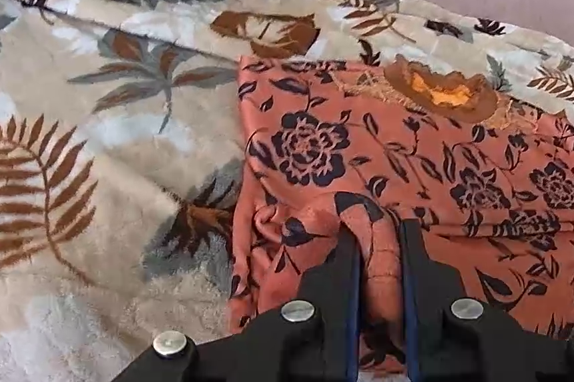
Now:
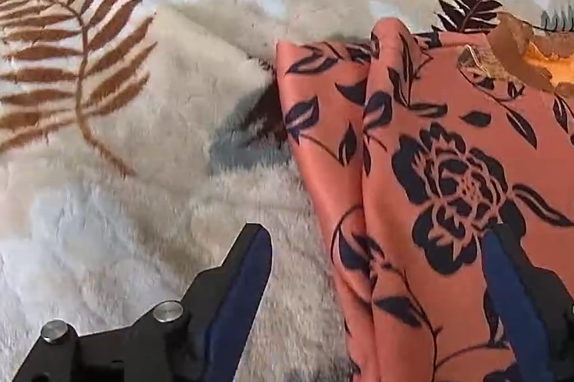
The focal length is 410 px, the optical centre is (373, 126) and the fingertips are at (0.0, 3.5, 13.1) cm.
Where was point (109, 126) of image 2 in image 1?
[72, 248]
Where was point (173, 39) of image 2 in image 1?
[108, 178]
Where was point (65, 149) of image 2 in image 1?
[45, 267]
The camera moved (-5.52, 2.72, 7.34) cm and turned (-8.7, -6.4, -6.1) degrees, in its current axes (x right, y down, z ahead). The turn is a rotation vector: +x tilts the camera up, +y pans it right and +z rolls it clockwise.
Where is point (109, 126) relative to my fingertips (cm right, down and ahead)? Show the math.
Match in image 1: (72, 248)
Lens distortion: too large to triangulate
Estimated depth ≈ 16.5 cm
Right of the camera ≈ -12.5 cm
Down from the camera ≈ 0.0 cm
From the fingertips = (right, down, depth) - fingertips = (-12.5, 0.0, 16.5) - (0.0, 3.5, 13.1) = (-12.5, -3.5, 3.4) cm
Between the fingers? no
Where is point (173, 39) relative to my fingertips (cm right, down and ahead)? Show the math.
Match in image 1: (108, 178)
Lens distortion: too large to triangulate
Estimated depth ≈ 20.7 cm
Right of the camera ≈ -11.2 cm
Down from the camera ≈ -4.9 cm
From the fingertips = (right, down, depth) - fingertips = (-11.2, -4.9, 20.7) - (0.0, 3.5, 13.1) = (-11.2, -8.4, 7.6) cm
Between the fingers? no
